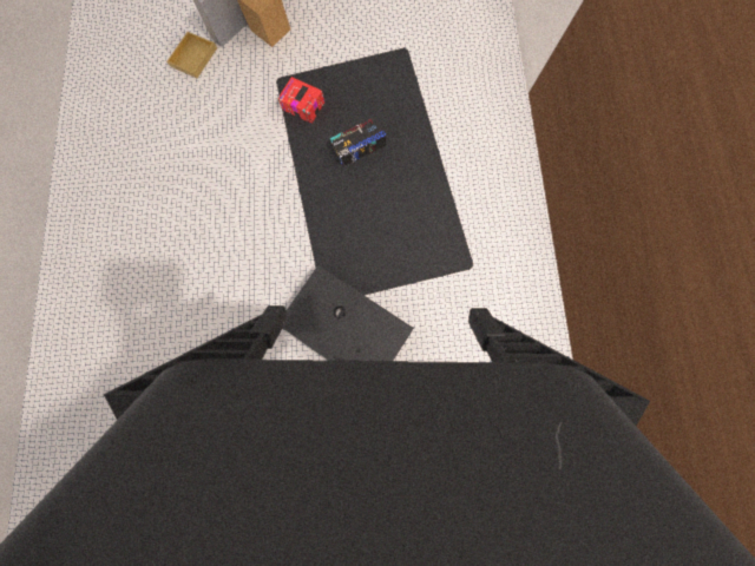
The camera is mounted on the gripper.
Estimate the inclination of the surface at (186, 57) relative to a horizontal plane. Approximately 0 degrees
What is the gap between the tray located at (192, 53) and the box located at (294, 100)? Approximately 17.1 centimetres
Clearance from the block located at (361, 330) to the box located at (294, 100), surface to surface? Approximately 25.5 centimetres
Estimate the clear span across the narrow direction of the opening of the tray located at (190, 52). Approximately 5.3 centimetres
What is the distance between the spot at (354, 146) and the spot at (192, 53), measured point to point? Approximately 36.4 centimetres
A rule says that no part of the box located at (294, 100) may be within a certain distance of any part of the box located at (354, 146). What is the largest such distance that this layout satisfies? Approximately 6.2 centimetres
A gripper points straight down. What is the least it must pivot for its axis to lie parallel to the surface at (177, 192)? Approximately 90 degrees
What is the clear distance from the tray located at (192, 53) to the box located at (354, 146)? Approximately 28.6 centimetres
